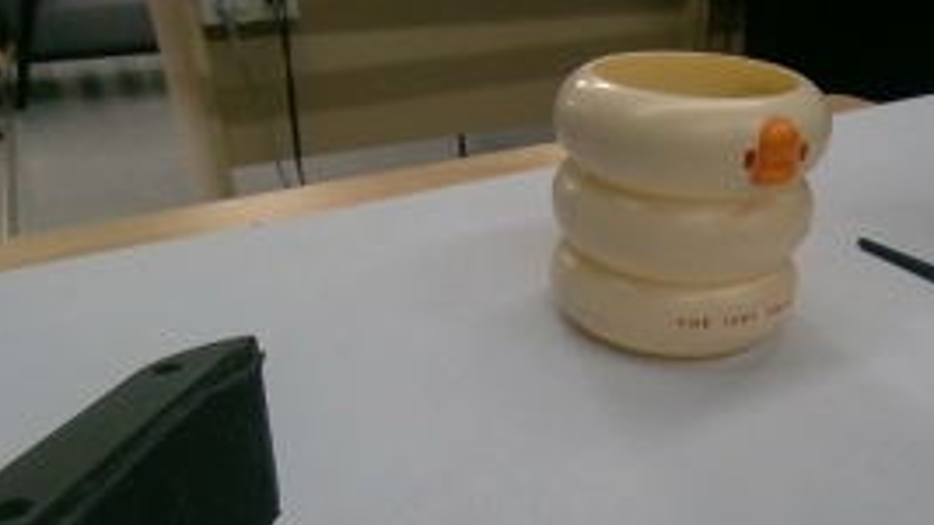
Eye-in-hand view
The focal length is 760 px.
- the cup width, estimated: 3.8 inches
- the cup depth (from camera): 10.5 inches
